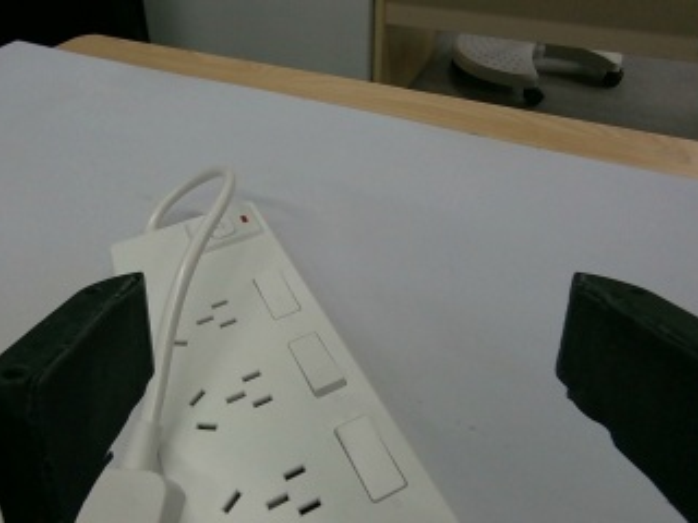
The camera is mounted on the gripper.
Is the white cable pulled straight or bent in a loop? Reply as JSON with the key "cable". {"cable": "bent in a loop"}
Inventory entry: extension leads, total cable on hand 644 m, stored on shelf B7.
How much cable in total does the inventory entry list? The entry lists 644 m of cable.
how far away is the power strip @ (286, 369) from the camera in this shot 7.7 inches
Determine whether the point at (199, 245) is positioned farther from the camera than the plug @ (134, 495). Yep
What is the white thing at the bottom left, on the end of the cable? It is a white electrical plug.
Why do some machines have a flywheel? A flywheel stores rotational energy and helps keep the machine's speed steady.
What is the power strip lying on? A white-topped table
